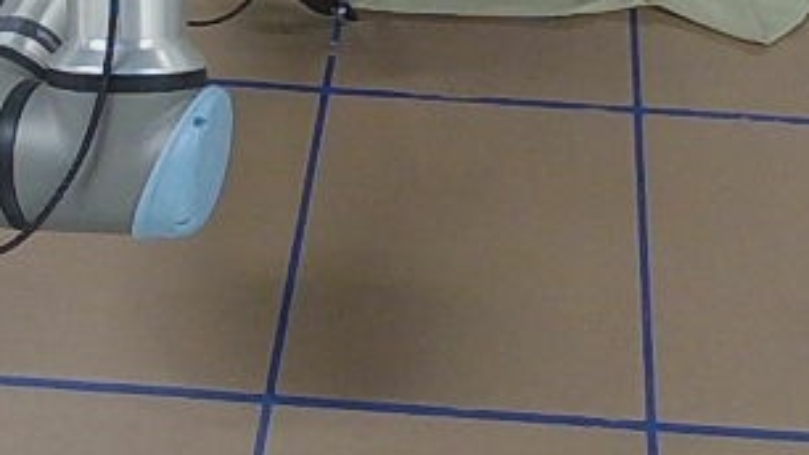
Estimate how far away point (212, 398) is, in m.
1.019
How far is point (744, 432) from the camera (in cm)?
100.2
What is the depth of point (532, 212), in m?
1.151
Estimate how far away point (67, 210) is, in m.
0.709
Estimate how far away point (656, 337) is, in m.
1.059
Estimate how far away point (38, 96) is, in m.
0.716
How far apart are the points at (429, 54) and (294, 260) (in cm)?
33.4
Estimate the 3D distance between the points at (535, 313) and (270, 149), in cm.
38.1
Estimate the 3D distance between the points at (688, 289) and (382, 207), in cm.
36.3
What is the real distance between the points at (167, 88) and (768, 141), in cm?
78.5
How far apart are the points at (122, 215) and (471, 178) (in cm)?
53.4
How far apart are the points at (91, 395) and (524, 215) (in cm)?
51.1
